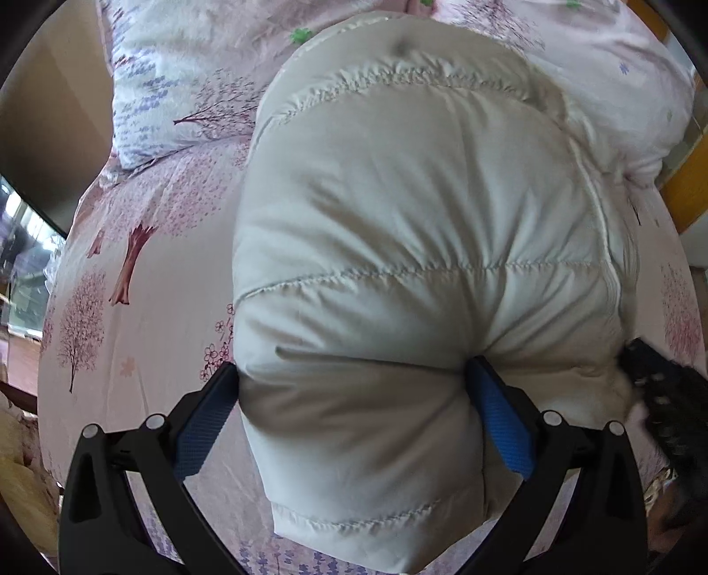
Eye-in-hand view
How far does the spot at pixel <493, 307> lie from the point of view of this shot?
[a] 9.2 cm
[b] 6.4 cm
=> a
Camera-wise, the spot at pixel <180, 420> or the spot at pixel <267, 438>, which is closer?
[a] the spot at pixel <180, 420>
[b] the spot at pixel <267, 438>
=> a
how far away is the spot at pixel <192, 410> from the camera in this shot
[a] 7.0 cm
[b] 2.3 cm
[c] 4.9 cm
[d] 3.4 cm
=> a
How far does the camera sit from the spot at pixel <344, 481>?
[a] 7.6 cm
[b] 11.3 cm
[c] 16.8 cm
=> a
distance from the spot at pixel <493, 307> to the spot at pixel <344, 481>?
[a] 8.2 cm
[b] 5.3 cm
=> a
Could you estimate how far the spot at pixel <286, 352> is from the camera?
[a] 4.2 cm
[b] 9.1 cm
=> b
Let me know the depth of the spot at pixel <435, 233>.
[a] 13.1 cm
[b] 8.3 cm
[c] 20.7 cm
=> b
